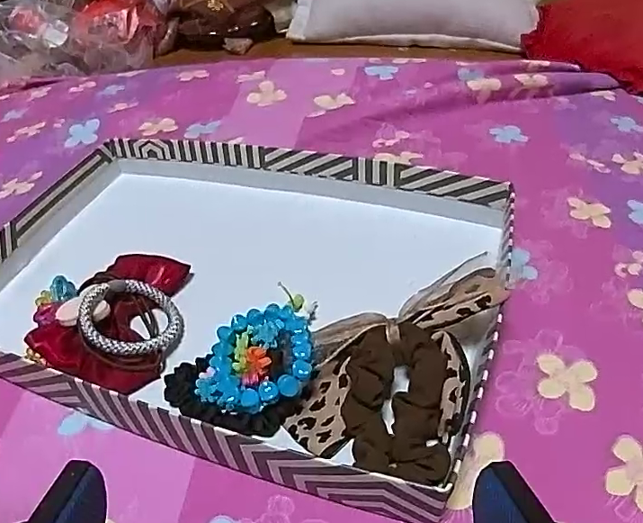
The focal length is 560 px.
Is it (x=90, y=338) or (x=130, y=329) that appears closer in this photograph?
(x=90, y=338)

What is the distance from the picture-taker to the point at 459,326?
11.05 inches

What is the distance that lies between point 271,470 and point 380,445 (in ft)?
0.158

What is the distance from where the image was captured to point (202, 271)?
351 mm

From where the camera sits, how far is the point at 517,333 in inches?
11.67

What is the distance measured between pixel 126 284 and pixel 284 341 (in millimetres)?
109

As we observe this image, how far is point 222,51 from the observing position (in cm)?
87.2

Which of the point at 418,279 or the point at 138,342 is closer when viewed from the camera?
the point at 138,342

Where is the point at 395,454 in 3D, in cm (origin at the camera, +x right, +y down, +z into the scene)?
(3.2, 8.0, 22.1)

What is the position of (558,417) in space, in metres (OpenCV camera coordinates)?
(0.119, 0.074, 0.251)

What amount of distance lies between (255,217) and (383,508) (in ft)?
0.775

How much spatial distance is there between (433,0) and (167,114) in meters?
0.486

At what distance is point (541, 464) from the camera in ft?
0.756

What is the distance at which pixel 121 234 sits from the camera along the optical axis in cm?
39.2

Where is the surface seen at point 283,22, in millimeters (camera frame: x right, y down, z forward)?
(-58, -405, 879)

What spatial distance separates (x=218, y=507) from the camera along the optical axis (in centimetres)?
22.4

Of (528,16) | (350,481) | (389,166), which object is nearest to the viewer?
(350,481)

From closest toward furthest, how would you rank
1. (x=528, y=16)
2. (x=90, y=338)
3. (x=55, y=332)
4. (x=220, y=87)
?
(x=90, y=338) < (x=55, y=332) < (x=220, y=87) < (x=528, y=16)

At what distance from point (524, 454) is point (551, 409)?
3.2 cm

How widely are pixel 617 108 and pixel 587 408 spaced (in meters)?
0.435

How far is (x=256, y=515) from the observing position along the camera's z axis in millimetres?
220

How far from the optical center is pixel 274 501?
8.86 inches

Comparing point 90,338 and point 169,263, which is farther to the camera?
point 169,263
